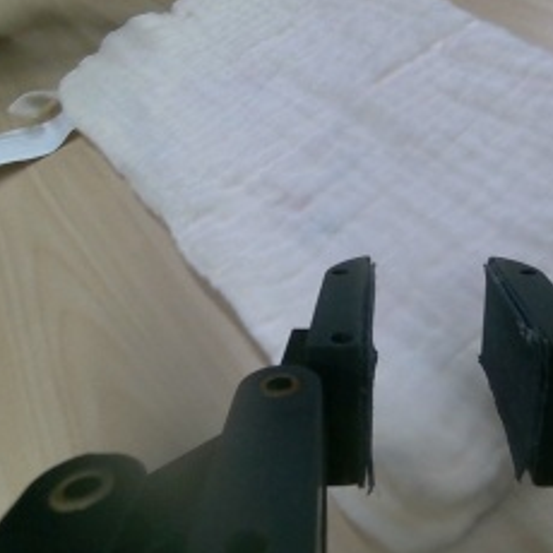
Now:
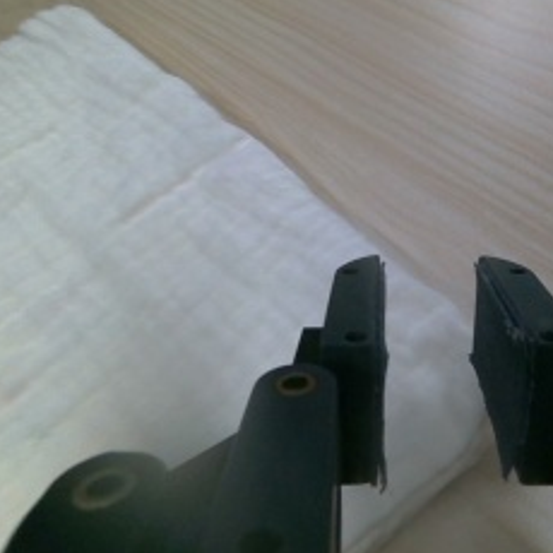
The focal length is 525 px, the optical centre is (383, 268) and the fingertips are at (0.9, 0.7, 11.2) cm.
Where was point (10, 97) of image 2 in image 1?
[246, 6]
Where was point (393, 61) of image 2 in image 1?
out of view
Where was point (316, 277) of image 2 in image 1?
out of view
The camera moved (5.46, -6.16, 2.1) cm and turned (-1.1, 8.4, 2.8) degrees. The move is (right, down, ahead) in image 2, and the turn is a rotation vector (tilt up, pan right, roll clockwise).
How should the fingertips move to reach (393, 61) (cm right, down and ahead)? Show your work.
Match in image 1: out of view, so can't triangulate
Depth by eye ~ 20.9 cm
Right of the camera = (x - centre x) * depth / focal length = (393 - 383) * 20.9 / 525 = 0.4 cm
Down from the camera = (y - centre y) * depth / focal length = (61 - 268) * 20.9 / 525 = -8.2 cm
Offset = (right, down, depth) - fingertips = (0.4, -8.2, 20.9) - (0.9, 0.7, 11.2) = (-0.5, -8.9, 9.7) cm
Between the fingers? no
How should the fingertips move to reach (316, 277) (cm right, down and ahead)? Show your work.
Match in image 1: out of view, so can't triangulate
Depth by eye ~ 15.9 cm
Right of the camera = (x - centre x) * depth / focal length = (316 - 383) * 15.9 / 525 = -2.0 cm
Down from the camera = (y - centre y) * depth / focal length = (277 - 268) * 15.9 / 525 = 0.3 cm
Offset = (right, down, depth) - fingertips = (-2.0, 0.3, 15.9) - (0.9, 0.7, 11.2) = (-2.9, -0.4, 4.7) cm
Between the fingers? no
